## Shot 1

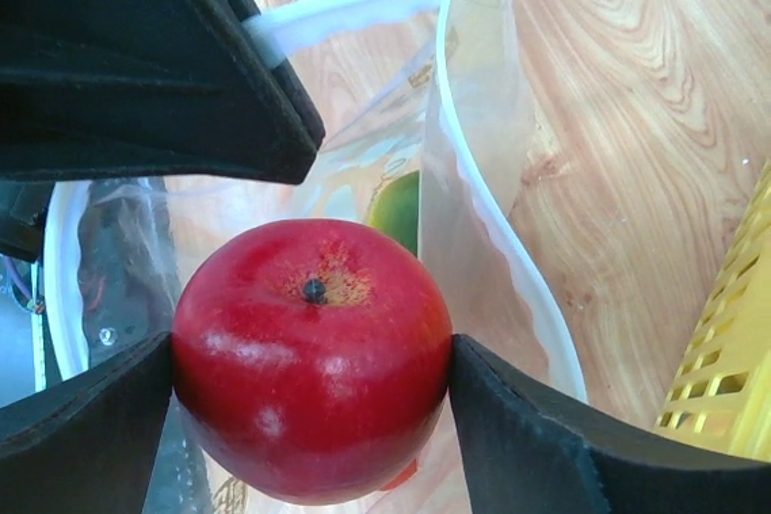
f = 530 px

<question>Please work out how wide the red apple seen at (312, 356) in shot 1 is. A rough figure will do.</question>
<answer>7cm</answer>
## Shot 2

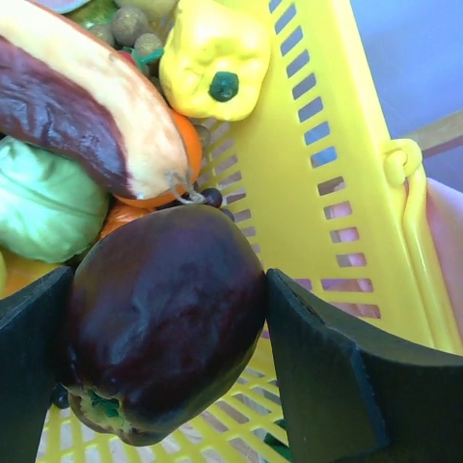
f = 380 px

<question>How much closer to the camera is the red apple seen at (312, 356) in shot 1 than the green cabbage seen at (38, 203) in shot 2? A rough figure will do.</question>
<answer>13cm</answer>
